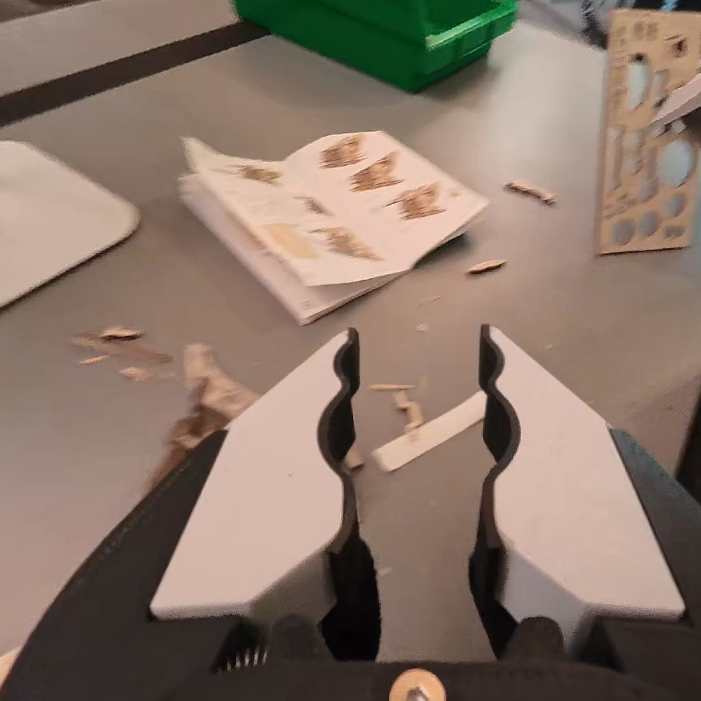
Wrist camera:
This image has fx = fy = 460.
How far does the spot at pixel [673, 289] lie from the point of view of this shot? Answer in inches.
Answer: 13.0 inches
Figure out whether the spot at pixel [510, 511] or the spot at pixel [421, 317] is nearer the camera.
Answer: the spot at pixel [510, 511]
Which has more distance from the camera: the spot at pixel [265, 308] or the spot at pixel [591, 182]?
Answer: the spot at pixel [591, 182]
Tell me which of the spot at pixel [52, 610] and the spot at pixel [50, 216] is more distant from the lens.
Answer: the spot at pixel [50, 216]
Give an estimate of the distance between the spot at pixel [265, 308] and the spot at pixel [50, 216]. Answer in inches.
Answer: 6.8 inches
